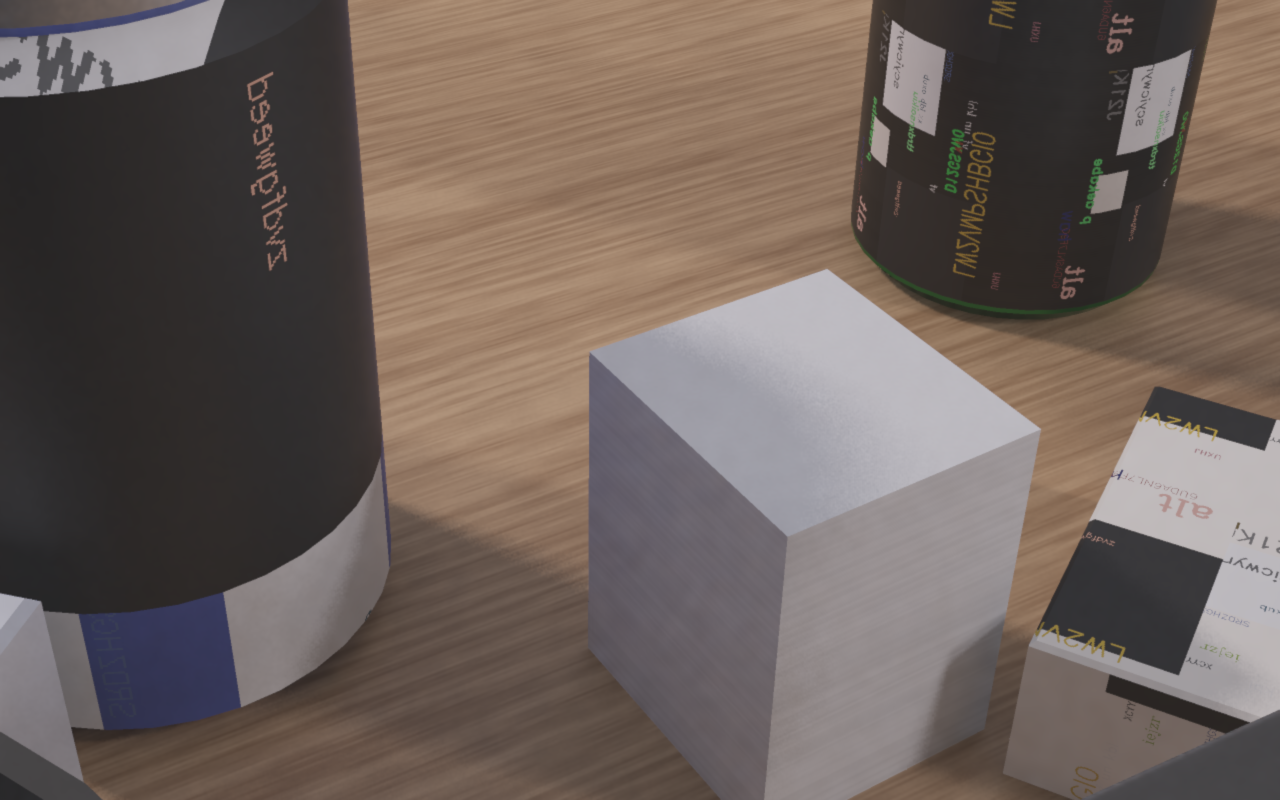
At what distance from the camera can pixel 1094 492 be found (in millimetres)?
326

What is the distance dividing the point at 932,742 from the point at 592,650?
5.6 cm

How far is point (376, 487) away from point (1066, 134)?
0.149 meters

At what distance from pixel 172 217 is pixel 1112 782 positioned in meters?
0.152

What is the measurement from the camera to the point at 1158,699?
250mm

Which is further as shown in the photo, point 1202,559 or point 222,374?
point 1202,559

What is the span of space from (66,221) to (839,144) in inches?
9.66

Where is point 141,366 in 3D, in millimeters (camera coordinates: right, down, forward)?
(-64, -4, 232)

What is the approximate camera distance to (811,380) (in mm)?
253

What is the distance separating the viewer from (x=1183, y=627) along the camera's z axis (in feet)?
0.846

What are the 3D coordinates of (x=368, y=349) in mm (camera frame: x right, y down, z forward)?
(-40, -7, 269)

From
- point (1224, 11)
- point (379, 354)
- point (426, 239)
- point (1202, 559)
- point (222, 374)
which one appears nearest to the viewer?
point (222, 374)

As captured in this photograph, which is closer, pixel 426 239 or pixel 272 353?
pixel 272 353

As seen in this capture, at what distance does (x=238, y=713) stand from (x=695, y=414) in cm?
8.9

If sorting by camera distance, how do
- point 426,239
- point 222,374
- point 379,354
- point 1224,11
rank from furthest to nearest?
point 1224,11
point 426,239
point 379,354
point 222,374

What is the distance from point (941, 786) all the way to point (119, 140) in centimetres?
14.9

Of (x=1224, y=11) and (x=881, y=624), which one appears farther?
(x=1224, y=11)

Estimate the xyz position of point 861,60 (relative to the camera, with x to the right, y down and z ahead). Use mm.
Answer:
(57, -87, 467)

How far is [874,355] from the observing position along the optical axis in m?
0.258

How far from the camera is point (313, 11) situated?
0.227 meters

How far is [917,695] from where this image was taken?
263mm

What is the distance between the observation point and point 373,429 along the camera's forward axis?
0.277 meters

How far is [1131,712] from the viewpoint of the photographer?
9.96 inches
